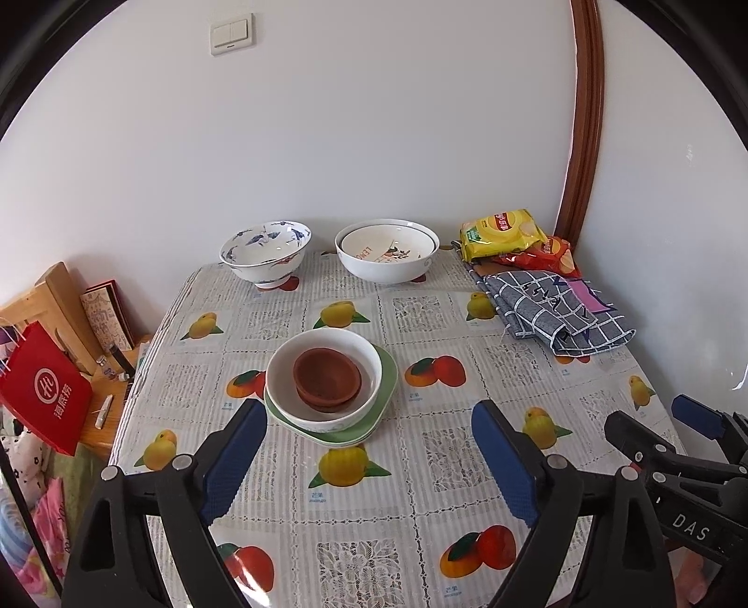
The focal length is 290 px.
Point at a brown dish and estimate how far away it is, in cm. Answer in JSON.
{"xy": [326, 376], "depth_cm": 30.8}
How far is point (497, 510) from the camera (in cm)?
23.8
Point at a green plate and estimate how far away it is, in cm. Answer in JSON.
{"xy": [344, 437], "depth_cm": 27.2}
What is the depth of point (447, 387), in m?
0.363
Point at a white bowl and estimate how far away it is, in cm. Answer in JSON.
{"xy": [279, 376], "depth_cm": 29.8}
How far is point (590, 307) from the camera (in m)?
0.427
